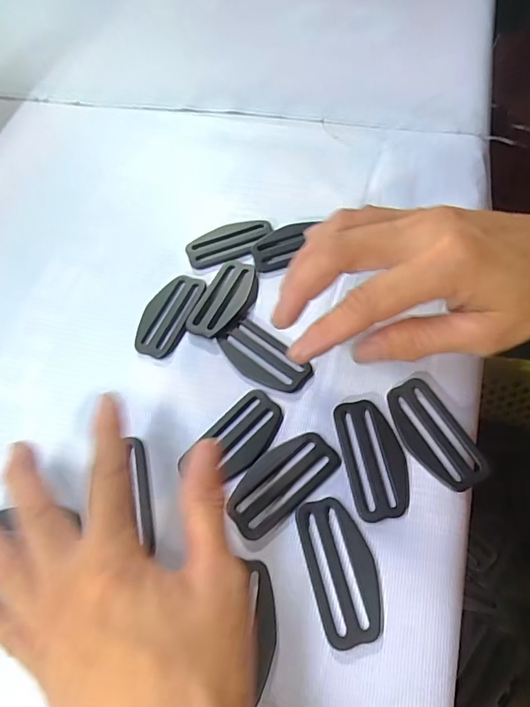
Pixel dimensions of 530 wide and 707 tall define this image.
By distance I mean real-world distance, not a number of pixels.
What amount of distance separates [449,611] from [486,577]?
0.604 ft

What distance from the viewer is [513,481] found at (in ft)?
1.224

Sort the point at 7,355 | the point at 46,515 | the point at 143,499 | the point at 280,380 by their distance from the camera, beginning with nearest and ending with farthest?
the point at 46,515 → the point at 143,499 → the point at 280,380 → the point at 7,355

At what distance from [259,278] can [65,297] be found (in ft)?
0.409

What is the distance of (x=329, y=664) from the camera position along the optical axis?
18.2 cm

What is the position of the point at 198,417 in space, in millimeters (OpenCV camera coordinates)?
(-36, 35, 242)

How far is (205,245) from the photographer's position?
11.66 inches

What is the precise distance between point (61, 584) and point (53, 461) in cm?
9.0

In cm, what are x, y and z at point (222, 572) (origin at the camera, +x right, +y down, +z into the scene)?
(-1.5, 7.9, 16.2)

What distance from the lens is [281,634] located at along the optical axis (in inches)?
7.42

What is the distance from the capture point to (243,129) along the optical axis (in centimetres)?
35.6

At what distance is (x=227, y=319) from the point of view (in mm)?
265

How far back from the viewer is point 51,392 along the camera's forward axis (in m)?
0.255

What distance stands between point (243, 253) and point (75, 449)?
15.5cm

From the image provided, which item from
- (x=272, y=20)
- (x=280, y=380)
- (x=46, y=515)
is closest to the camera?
(x=46, y=515)

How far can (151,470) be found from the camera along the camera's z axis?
0.227 meters

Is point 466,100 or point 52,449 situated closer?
point 52,449

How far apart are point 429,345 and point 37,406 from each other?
21.0 cm

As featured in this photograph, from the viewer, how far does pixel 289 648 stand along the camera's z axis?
0.186 metres

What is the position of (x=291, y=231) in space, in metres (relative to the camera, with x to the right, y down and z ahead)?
(0.018, -0.080, 0.294)

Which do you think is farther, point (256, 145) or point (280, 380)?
point (256, 145)
